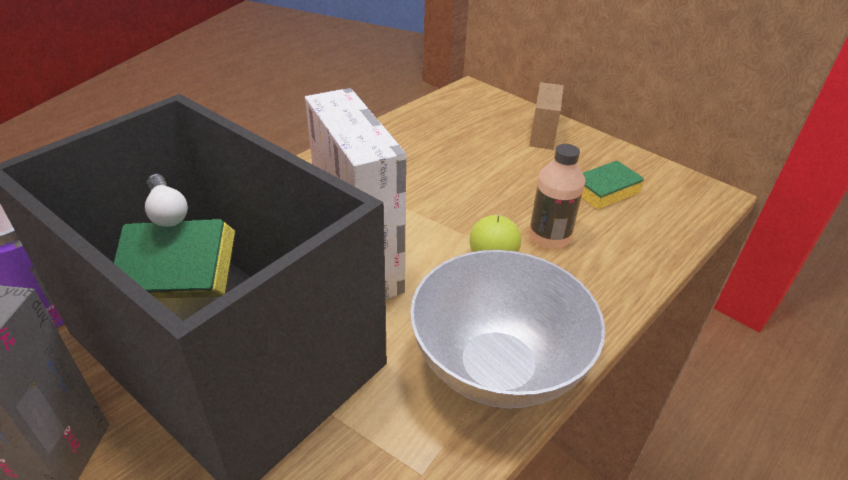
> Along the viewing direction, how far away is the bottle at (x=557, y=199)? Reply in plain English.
Seen from the camera, the bottle at (x=557, y=199) lies at a depth of 75.9 cm.
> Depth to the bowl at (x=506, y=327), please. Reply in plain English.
The range from the camera to the bowl at (x=506, y=327) is 69.1 cm.
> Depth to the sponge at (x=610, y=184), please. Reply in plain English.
From the lens, the sponge at (x=610, y=184) is about 88.3 cm away.
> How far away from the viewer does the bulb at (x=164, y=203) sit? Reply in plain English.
The estimated depth of the bulb at (x=164, y=203) from the camera is 57.6 cm.
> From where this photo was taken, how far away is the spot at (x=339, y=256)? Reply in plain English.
The range from the camera to the spot at (x=339, y=256) is 49.5 cm.
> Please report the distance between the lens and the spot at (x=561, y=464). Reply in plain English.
The z-distance from the camera to the spot at (x=561, y=464) is 156.2 cm.
